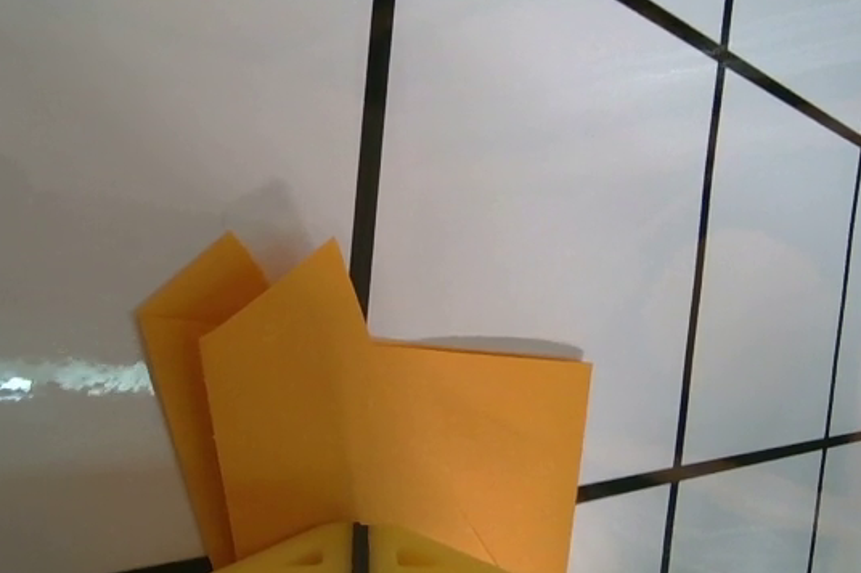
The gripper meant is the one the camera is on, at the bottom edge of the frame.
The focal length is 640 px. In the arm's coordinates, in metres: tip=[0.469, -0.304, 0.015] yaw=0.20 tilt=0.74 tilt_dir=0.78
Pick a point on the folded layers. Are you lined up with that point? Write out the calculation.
Folded layers: pixel (387, 424)
Spot straight below the gripper: (349, 547)
Error right in the picture ~ 0.005 m
Error up in the picture ~ 0.019 m
Picture right, in the arm's axes = (cos(yaw), sin(yaw)) = (cos(0.20), sin(0.20)) = (0.980, 0.199)
Picture up, in the arm's axes = (-sin(yaw), cos(yaw)) = (-0.199, 0.980)
Move = error right * picture right + error up * picture up = 0.005 * (0.980, 0.199) + 0.019 * (-0.199, 0.980) = (0.001, 0.020) m
Target = tip + move = (0.469, -0.304) + (0.001, 0.020) = (0.470, -0.284) m
Length of the move = sqrt(0.001**2 + 0.020**2) = 0.02002 m
Lined up (within 0.02 m)? 0.02002 >= 0.02, so no
